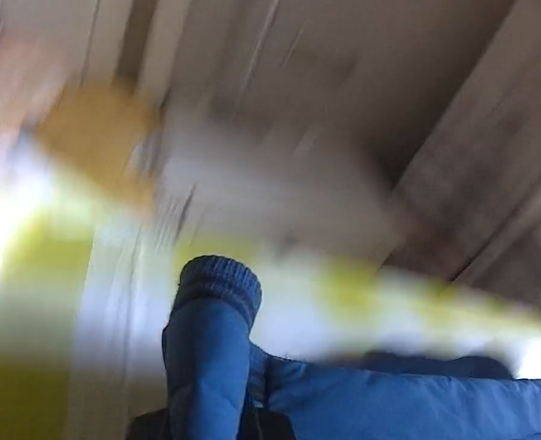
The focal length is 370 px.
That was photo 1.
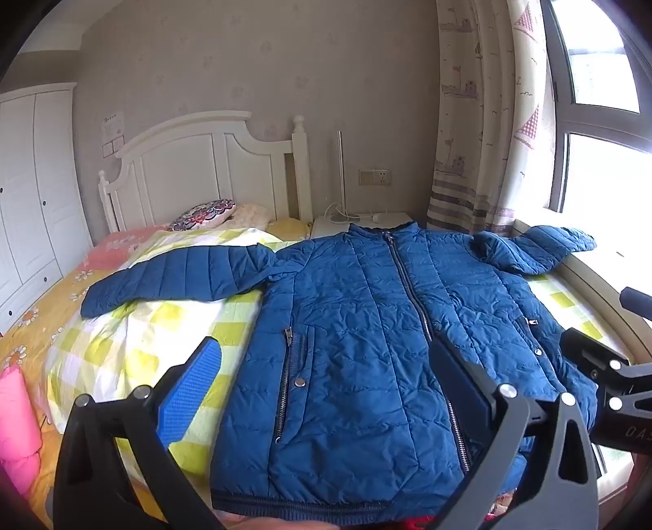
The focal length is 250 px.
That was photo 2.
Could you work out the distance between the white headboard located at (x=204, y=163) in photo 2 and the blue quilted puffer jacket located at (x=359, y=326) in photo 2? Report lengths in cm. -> around 131 cm
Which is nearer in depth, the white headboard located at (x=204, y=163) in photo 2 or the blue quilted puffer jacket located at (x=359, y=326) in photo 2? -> the blue quilted puffer jacket
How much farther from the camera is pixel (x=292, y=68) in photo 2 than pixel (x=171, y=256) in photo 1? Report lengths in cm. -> 73 cm
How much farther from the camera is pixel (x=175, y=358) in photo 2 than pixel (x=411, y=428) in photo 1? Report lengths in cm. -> 14 cm
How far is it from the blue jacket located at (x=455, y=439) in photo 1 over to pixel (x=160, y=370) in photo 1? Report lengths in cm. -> around 17 cm
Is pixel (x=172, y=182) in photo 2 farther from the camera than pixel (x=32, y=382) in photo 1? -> yes
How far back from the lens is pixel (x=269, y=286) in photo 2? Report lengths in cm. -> around 43 cm
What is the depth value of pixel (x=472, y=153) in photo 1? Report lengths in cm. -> around 74 cm
